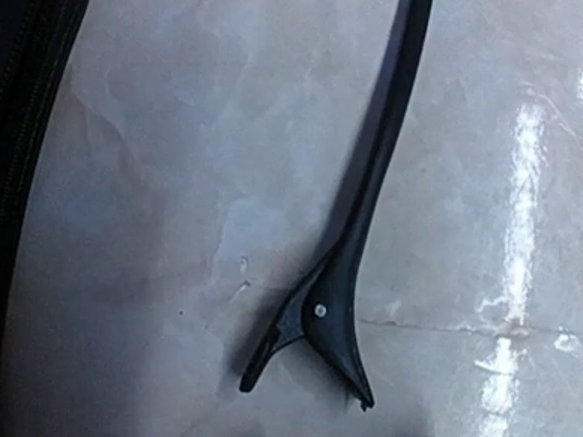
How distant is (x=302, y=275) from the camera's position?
0.112 m

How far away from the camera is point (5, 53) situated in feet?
0.363

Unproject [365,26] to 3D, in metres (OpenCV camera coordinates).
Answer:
(0.017, -0.045, 0.119)

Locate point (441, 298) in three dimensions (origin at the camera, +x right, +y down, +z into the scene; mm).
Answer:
(32, 17, 110)

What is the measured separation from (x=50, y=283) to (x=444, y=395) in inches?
3.63

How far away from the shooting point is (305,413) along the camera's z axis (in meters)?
0.108

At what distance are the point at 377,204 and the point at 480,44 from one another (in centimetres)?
4.7

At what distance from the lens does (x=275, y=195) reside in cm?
11.5

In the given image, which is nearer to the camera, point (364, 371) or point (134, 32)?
point (364, 371)

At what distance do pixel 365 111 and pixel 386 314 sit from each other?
0.147 feet

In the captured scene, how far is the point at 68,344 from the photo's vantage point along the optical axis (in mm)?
113

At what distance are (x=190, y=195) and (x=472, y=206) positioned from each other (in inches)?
2.45

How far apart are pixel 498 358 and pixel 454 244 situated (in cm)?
2.7

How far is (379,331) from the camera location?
0.359ft

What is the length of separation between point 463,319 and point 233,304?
1.95 inches

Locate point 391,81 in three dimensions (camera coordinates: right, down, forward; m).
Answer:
(0.022, -0.031, 0.115)

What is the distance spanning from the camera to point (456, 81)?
116mm

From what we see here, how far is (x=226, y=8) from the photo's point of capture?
12.2 cm

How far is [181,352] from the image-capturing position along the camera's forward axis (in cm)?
11.1
